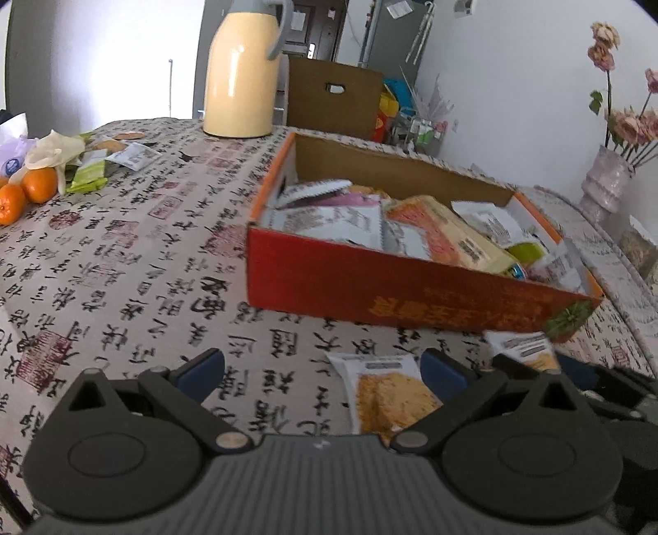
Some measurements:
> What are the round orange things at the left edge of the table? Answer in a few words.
Oranges or similar citrus fruit
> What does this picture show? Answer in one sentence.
A black robotic gripper faces a table covered with a patterned cloth, with an open red box of wrapped snacks, a yellow jug, some oranges and a vase of flowers on it.
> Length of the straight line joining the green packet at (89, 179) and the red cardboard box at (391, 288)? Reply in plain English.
That's roughly 14.8 inches.
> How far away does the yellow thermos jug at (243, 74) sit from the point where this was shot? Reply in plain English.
It's 17.2 inches away.
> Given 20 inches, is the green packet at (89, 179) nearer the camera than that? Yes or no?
yes
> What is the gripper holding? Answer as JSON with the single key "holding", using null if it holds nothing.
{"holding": null}
